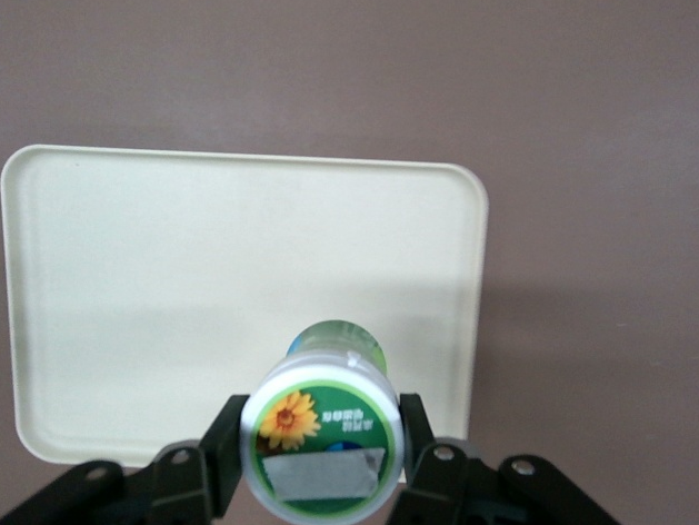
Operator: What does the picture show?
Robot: A black gripper holds a small container with a green-labelled white lid over an off-white tray on a brownish surface.
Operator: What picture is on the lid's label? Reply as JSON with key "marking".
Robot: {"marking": "yellow-orange flower"}
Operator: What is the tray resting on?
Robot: A plain brownish surface
Operator: what is distance of the cream tray at x=215, y=249 to the camera
Tell me briefly.
Robot: 35.2 cm.
